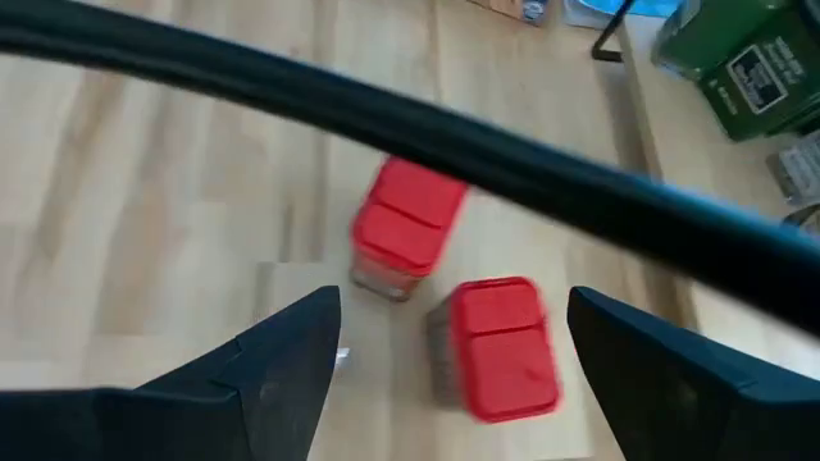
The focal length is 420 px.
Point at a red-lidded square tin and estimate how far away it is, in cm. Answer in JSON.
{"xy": [488, 337], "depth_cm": 19.7}
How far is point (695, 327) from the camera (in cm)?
26.2
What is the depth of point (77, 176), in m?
0.271
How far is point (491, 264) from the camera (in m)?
0.298
